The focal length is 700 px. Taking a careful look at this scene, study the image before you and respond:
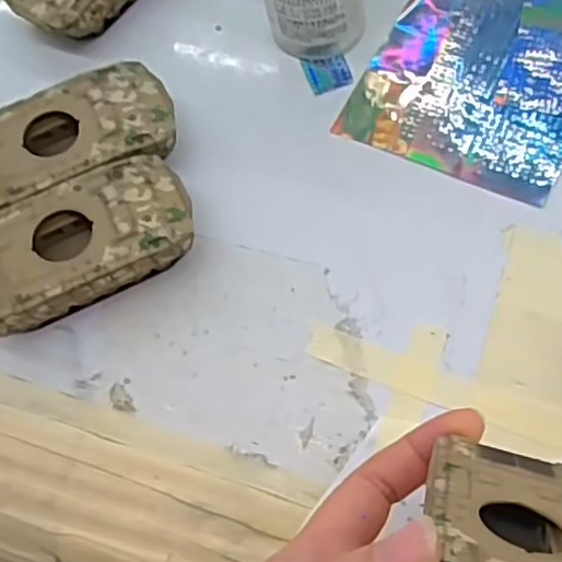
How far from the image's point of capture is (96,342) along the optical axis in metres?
0.315

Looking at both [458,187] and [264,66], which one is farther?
[264,66]

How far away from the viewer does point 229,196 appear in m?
0.334

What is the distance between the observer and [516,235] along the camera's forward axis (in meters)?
0.303

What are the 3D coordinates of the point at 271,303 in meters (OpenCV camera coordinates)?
(-0.003, 0.011, 0.308)

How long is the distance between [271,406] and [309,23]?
0.180m

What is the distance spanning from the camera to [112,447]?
11.16 inches

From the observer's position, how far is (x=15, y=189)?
1.072 feet

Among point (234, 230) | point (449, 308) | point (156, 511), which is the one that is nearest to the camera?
point (156, 511)

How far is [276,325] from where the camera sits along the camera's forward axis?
0.993ft

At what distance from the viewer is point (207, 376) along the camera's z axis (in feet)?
0.978

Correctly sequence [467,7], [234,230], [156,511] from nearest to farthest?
[156,511], [234,230], [467,7]

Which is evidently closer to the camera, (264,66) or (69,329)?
(69,329)

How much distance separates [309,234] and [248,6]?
14.3cm

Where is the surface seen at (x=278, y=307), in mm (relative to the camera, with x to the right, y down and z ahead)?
(0, 12, 306)

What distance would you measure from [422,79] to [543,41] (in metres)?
0.064

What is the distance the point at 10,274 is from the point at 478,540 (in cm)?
22.4

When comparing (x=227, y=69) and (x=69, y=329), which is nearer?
(x=69, y=329)

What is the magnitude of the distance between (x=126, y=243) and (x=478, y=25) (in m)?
0.203

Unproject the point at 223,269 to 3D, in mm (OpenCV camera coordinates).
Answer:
(-24, -4, 319)

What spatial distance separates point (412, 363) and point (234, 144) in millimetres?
138

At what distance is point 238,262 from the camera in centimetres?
31.9

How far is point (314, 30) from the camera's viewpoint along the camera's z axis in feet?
1.144
